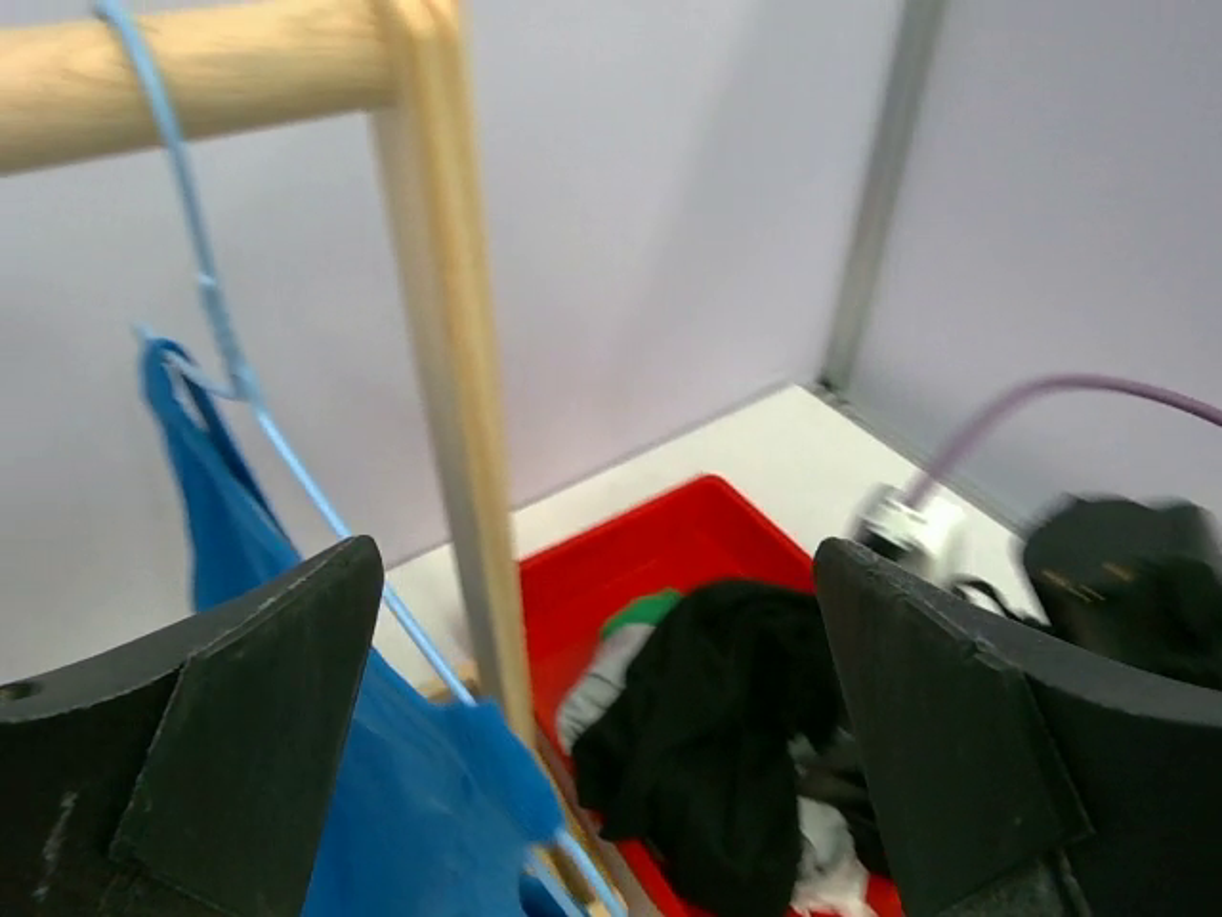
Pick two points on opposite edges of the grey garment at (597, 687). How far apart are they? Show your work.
True size ~ 11.2 cm
Endpoints: (561, 744), (638, 625)
Size in pixels = sqrt((638 - 561)**2 + (744 - 625)**2) = 142 px
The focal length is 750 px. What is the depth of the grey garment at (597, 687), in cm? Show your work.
Distance from the camera = focal length * true size / size in pixels = 750 * 11.2 / 142 = 59.2 cm
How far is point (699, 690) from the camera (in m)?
0.526
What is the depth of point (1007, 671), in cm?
8.3
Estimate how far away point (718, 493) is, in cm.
76.6
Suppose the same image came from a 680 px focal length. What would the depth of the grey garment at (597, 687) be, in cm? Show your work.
Distance from the camera = focal length * true size / size in pixels = 680 * 11.2 / 142 = 53.6 cm
